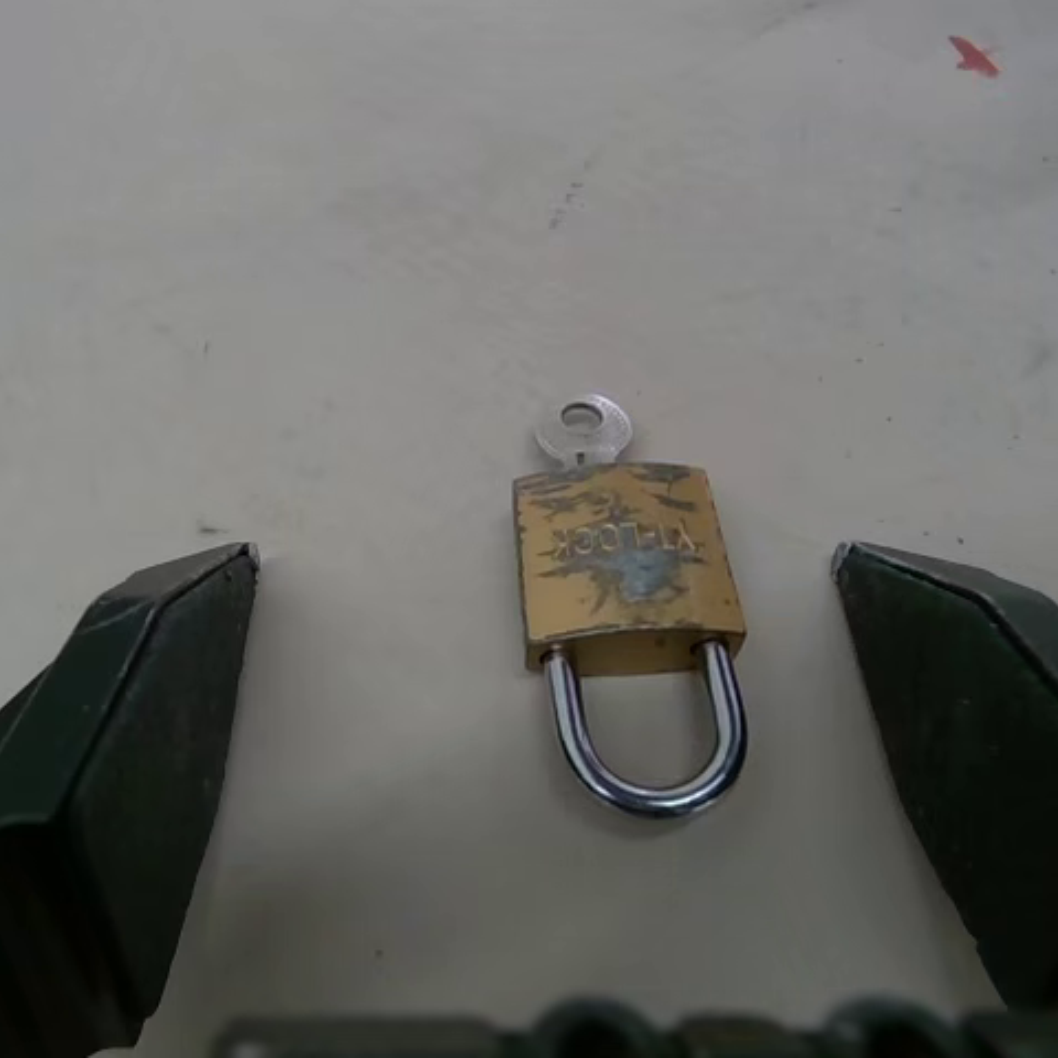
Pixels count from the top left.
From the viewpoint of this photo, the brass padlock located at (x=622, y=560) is 10 centimeters away.
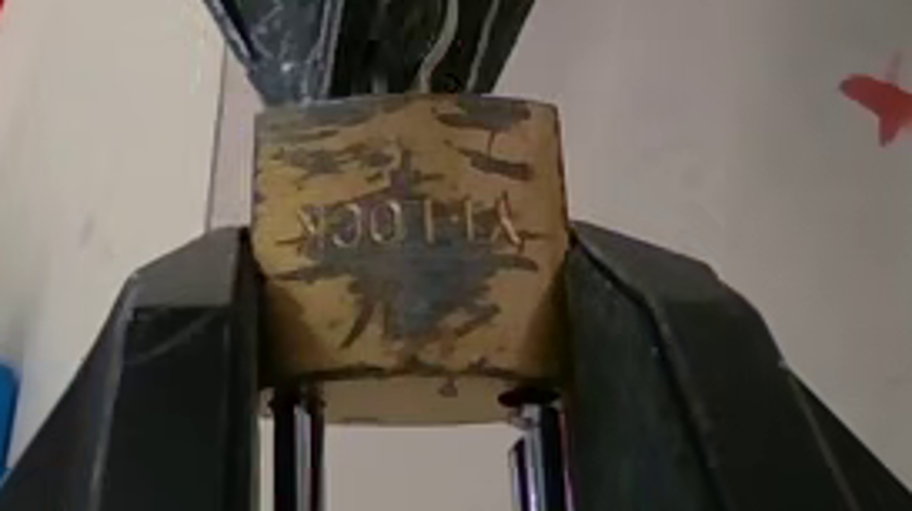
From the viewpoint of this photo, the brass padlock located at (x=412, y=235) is 9 centimeters away.
